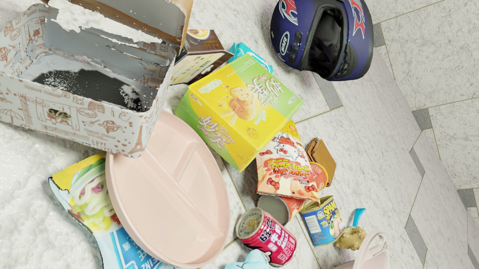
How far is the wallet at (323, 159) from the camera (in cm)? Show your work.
Edges: (310, 142), (332, 180)
True span across the line of sight ≈ 11.7 cm
Apparent span = sqrt((332 - 310)^2 + (180 - 142)^2) = 44 px
Focal length ≈ 340 px
Depth = focal length * true span / apparent span = 340 * 11.7 / 44 = 90.4 cm
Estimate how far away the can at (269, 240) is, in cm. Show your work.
Edges: (241, 215), (290, 259)
True span across the line of sight ≈ 11.2 cm
Apparent span = sqrt((290 - 241)^2 + (259 - 215)^2) = 66 px
Depth = focal length * true span / apparent span = 340 * 11.2 / 66 = 57.7 cm
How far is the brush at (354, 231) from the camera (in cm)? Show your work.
Edges: (365, 208), (341, 248)
True span across the line of sight ≈ 12.0 cm
Apparent span = sqrt((365 - 341)^2 + (248 - 208)^2) = 47 px
Depth = focal length * true span / apparent span = 340 * 12.0 / 47 = 86.8 cm
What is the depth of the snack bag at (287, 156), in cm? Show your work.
Edges: (290, 120), (290, 197)
True span across the line of sight ≈ 15.3 cm
Apparent span = 197 - 120 = 77 px
Depth = focal length * true span / apparent span = 340 * 15.3 / 77 = 67.6 cm
